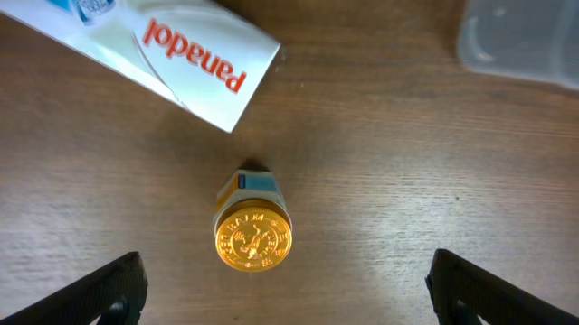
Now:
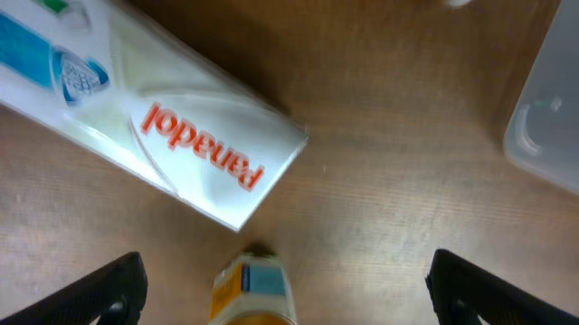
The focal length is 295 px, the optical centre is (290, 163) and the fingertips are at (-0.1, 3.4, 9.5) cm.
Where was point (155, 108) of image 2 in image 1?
[152, 23]
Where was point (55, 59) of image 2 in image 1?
out of view
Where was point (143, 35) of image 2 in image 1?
out of view
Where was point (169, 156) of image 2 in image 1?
[167, 65]
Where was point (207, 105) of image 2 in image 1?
[194, 18]
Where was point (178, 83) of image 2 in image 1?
[169, 1]
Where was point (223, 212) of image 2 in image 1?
[215, 115]
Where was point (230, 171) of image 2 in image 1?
[218, 77]
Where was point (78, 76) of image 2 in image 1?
[90, 0]
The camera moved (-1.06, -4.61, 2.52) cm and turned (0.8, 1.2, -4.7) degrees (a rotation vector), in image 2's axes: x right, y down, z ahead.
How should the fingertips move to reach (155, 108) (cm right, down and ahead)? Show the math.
In image 1: (152, 23)
Lens distortion: small
Without the rotation = (152, 23) rotated by (-0.8, -1.2, 4.7) degrees = (157, 16)
Parallax in y = 16 - 108 = -92 px
Pixels from centre = 16 - 163 = -147 px
Depth = (focal length * move down - pixels from centre * move ahead) / parallax = (295 * (-4.61) - (-147) * 2.52) / (-92) = (-1359.95 - (-370.44)) / (-92) = -989.51 / (-92) = 10.8 cm
Right of the camera = (x - centre x) * depth / focal length = (155 - 290) * 10.8 / 295 = -4.9 cm
Down from the camera = (y - centre y) * depth / focal length = (108 - 163) * 10.8 / 295 = -2.0 cm
Offset = (right, down, depth) - fingertips = (-4.9, -2.0, 10.8) - (-0.1, 3.4, 9.5) = (-4.8, -5.4, 1.3) cm
If I closed now, would that point be between the fingertips? no
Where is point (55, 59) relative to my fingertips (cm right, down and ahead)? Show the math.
In image 1: out of view, so can't triangulate
Estimated depth: about 9.6 cm
Right of the camera = (x - centre x) * depth / focal length = (55 - 290) * 9.6 / 295 = -7.6 cm
Down from the camera = (y - centre y) * depth / focal length = (59 - 163) * 9.6 / 295 = -3.4 cm
Offset = (right, down, depth) - fingertips = (-7.6, -3.4, 9.6) - (-0.1, 3.4, 9.5) = (-7.5, -6.8, 0.1) cm
If I closed now, would that point be between the fingertips? no
